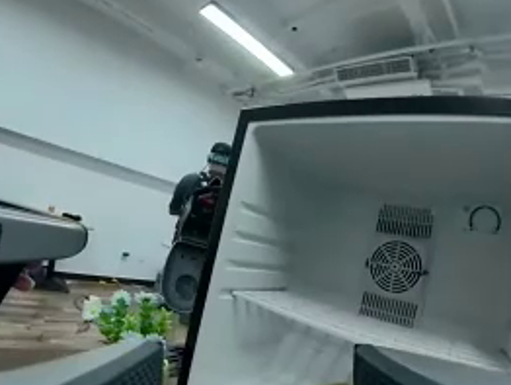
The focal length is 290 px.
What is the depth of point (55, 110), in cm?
277.7
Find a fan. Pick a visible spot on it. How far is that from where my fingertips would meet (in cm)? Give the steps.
Where the fingertips would meet: pixel (235, 345), depth ≈ 10.7 cm
Fan: pixel (394, 264), depth ≈ 43.3 cm
Forward = object depth - fingertip depth = 43.3 - 10.7 = 32.6 cm
Right of the fingertips ≈ 23.0 cm
Down from the fingertips ≈ 3.9 cm
Total distance = sqrt(forward^2 + right^2 + down^2) = sqrt(32.6^2 + 23.0^2 + 3.9^2) = 40.1 cm
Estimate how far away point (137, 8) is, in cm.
279.6
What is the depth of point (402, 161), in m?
0.360
